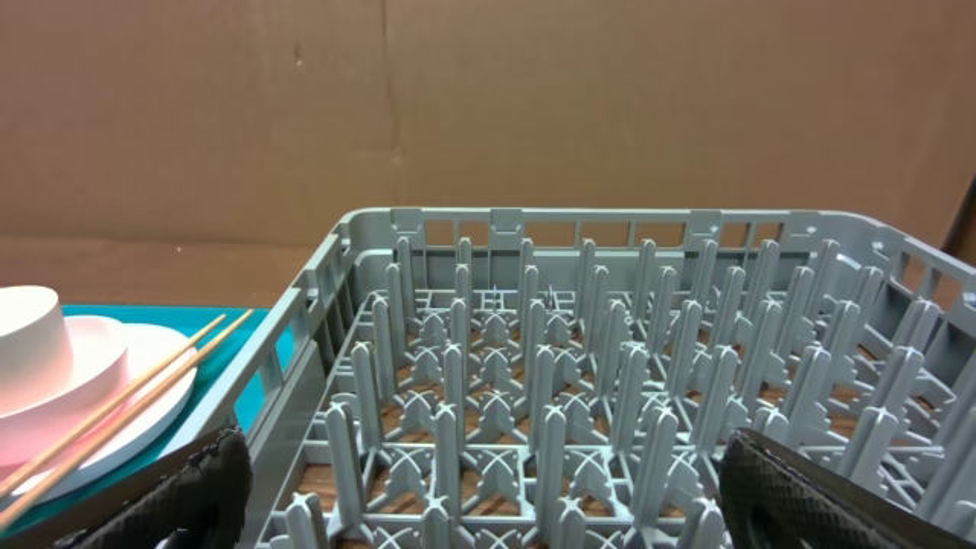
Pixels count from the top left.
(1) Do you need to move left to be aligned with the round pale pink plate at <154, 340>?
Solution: yes
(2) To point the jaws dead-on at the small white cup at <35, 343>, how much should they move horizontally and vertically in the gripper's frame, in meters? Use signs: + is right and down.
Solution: -0.273, 0.092
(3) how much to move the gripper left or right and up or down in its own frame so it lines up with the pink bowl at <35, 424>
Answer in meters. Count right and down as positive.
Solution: -0.264, 0.130
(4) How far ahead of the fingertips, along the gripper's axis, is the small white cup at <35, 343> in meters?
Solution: 0.179
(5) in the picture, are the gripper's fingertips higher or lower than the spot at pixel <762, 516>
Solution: higher
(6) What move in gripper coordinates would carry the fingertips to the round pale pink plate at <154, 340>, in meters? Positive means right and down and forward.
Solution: -0.267, 0.144, 0.264
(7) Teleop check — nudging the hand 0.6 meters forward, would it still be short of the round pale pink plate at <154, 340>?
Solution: no
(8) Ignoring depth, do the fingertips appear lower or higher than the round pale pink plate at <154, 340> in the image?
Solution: lower
